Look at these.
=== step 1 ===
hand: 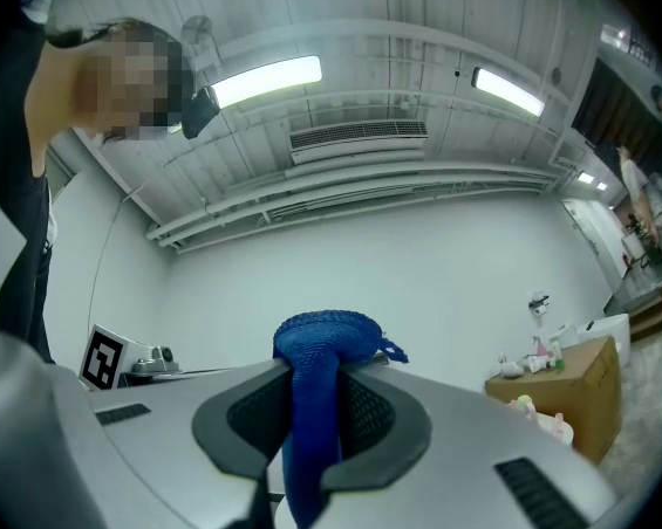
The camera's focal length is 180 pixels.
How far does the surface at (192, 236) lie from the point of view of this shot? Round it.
about 2.0 metres
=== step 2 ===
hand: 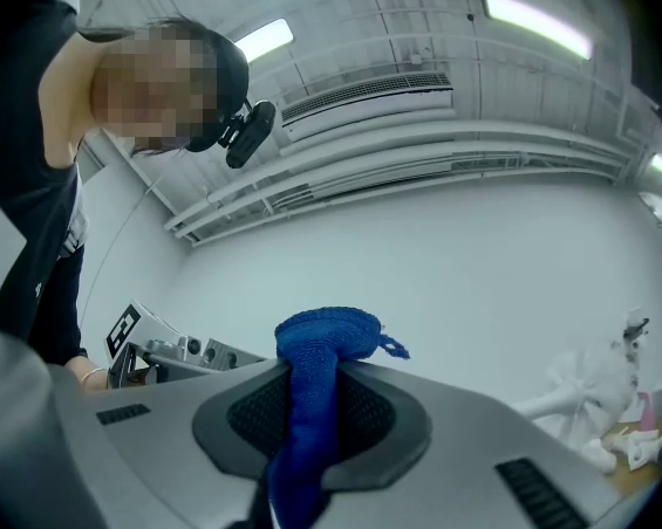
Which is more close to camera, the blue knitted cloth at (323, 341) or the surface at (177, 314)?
the blue knitted cloth at (323, 341)
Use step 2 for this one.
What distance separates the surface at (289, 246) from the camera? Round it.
about 1.4 metres
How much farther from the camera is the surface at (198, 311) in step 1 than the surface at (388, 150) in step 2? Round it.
0.3 metres
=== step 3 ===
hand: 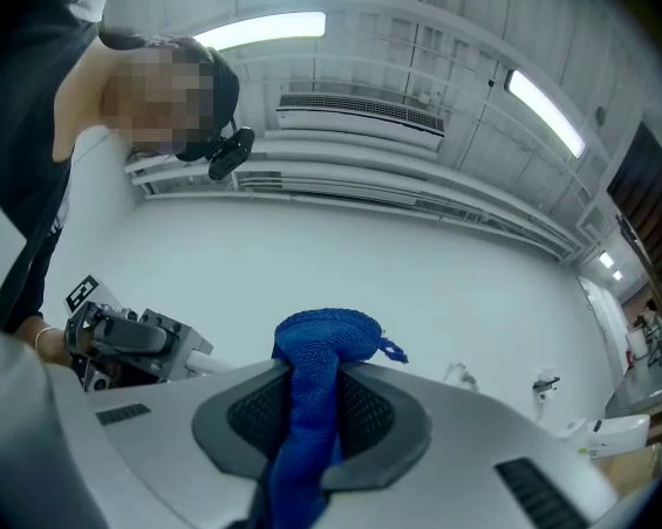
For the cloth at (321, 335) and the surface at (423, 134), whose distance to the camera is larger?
the surface at (423, 134)
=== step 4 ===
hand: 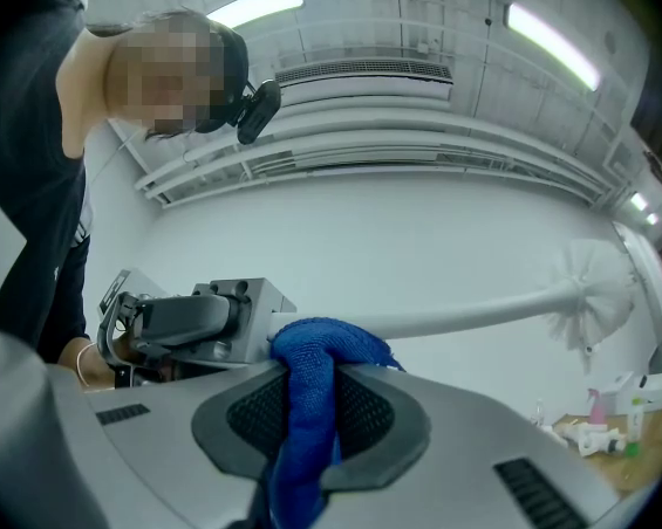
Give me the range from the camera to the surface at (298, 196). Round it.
about 1.4 metres
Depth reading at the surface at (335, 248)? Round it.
about 1.1 metres
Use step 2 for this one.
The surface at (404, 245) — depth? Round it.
about 1.1 metres
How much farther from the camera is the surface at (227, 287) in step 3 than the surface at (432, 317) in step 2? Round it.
0.2 metres
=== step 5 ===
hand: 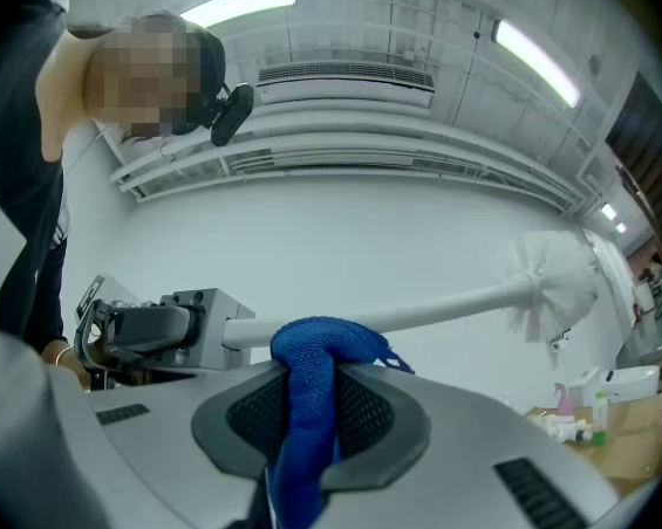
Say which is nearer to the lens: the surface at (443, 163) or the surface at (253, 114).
the surface at (253, 114)
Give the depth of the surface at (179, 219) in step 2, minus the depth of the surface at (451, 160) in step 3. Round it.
0.2 metres
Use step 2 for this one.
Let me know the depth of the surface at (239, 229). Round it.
about 1.8 metres
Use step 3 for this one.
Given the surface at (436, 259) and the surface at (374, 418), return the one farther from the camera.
the surface at (436, 259)
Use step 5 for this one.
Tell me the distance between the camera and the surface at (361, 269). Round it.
about 1.0 metres
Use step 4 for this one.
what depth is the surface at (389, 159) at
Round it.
about 1.4 metres
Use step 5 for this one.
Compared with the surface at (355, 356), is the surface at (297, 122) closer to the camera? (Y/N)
N
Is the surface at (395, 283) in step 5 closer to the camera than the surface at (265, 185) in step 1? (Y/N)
Y
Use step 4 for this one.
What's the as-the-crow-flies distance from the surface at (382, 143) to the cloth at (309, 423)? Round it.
about 1.7 metres
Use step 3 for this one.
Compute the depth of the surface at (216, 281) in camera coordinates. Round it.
about 1.0 metres
